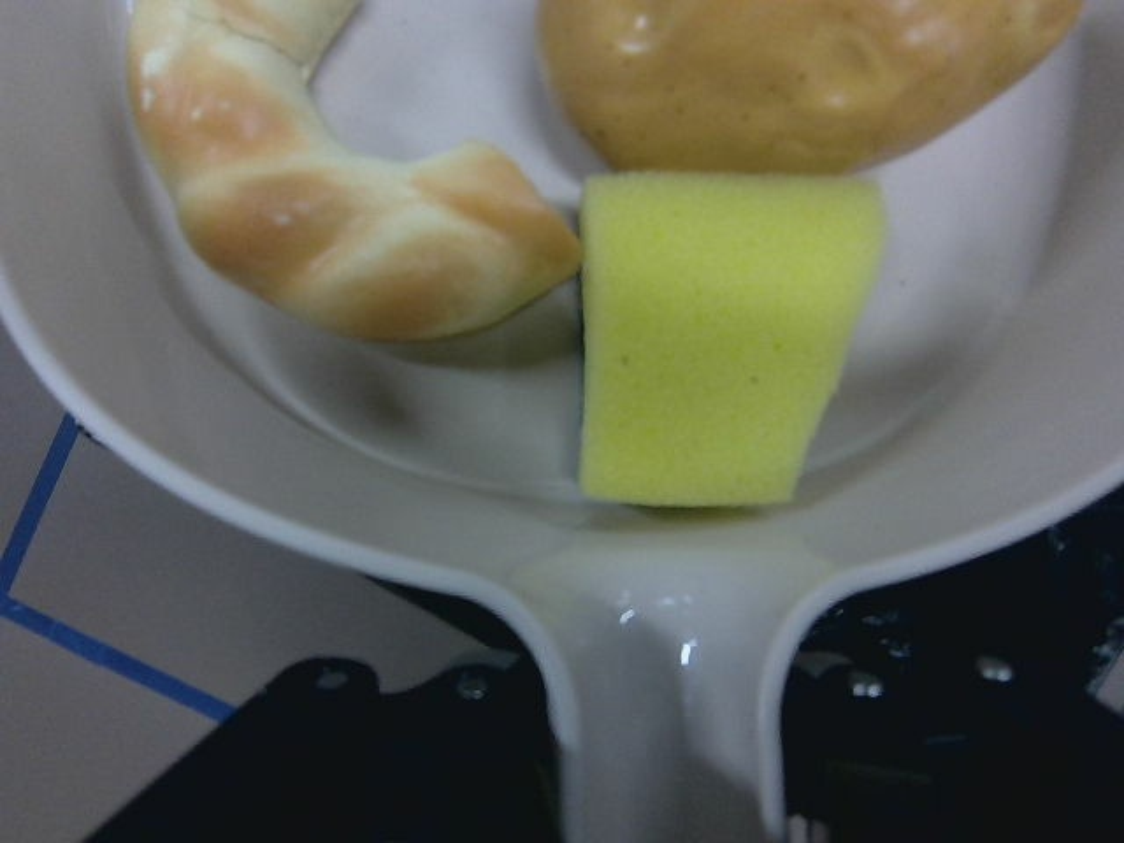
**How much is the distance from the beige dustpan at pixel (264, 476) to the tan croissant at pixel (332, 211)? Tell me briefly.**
About 4.7 centimeters, straight-line.

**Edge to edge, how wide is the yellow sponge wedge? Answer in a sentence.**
I'd put it at 4.6 centimeters.

